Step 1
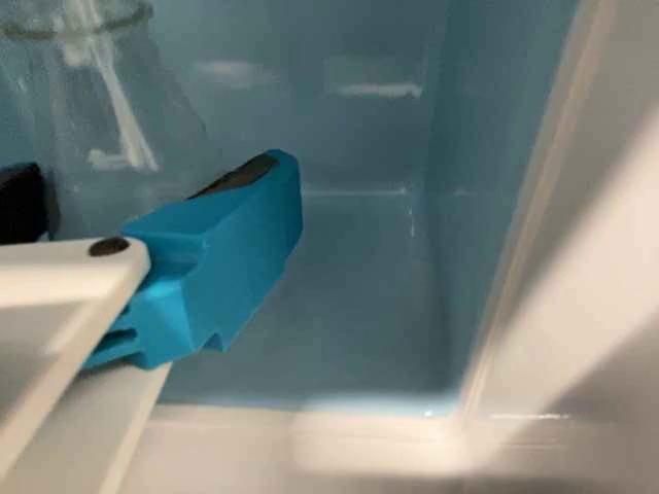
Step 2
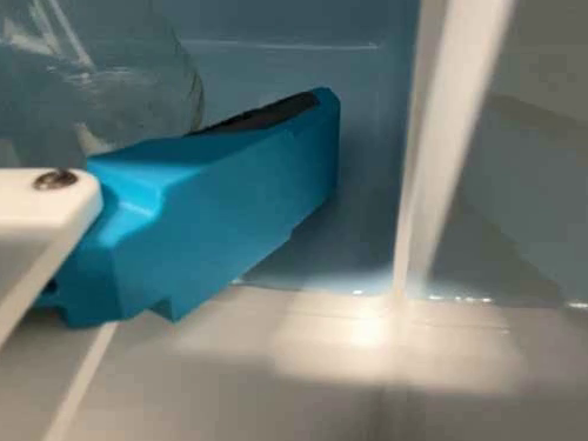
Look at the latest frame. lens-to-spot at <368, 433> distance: 127 millimeters
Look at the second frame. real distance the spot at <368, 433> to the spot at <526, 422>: 38 millimeters
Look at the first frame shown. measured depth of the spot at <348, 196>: 213 millimeters
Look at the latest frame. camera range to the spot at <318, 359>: 140 millimeters
